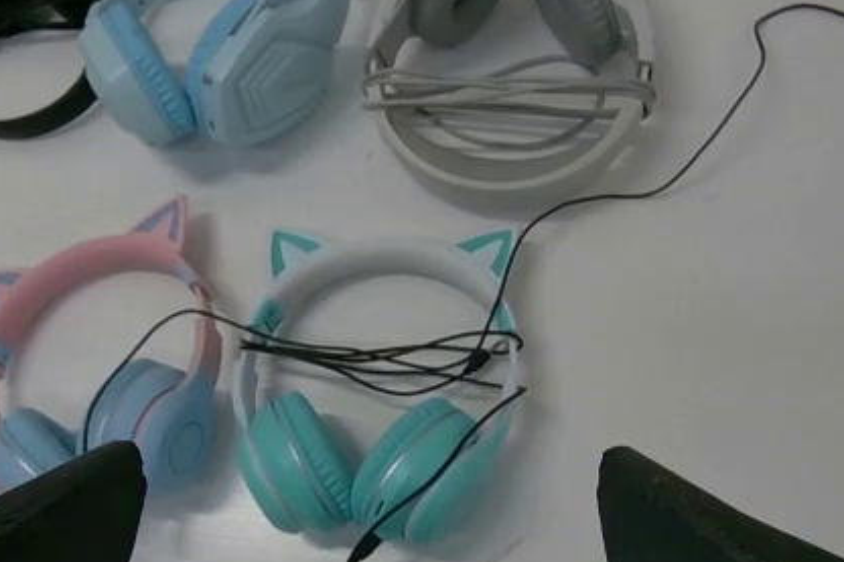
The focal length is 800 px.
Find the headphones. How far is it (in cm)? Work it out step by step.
Position in the image: (264, 55)
Endpoints: (85, 27), (343, 22)
Size in the image = √((343 − 85)² + (27 − 22)²) = 258 px
Actual size ≈ 17.6 cm
Depth = focal length × actual size / size in the image = 800 × 17.6 / 258 = 54.6 cm
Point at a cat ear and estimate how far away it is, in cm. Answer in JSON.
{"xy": [489, 248], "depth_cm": 51.6}
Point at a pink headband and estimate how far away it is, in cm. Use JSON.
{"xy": [11, 295], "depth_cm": 56.3}
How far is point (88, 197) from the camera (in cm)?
60.8
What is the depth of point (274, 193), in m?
0.582
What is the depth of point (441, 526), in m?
0.433
